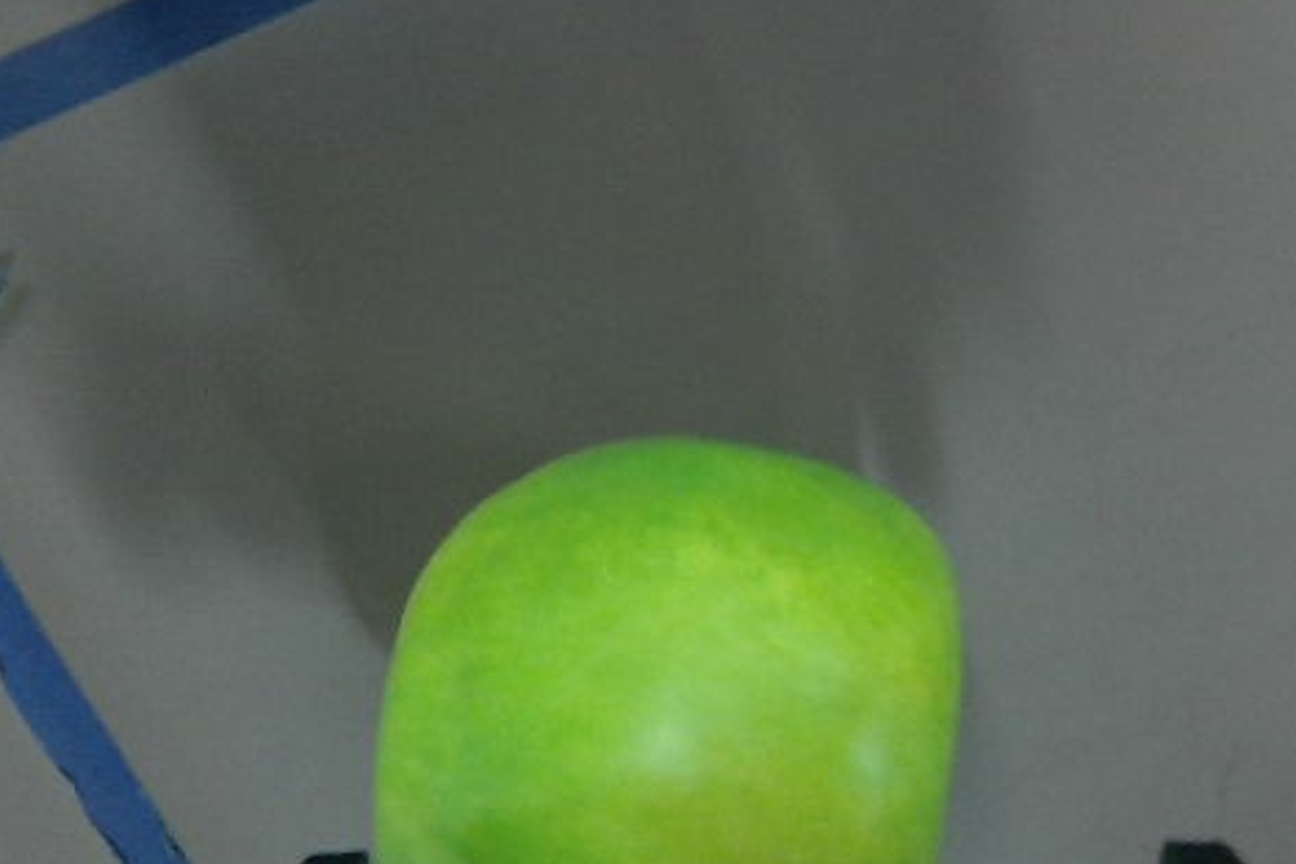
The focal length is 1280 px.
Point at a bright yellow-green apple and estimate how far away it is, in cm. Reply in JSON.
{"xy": [671, 713], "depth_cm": 15.7}
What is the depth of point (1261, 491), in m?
0.209
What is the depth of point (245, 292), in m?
0.179
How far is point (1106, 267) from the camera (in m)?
0.196
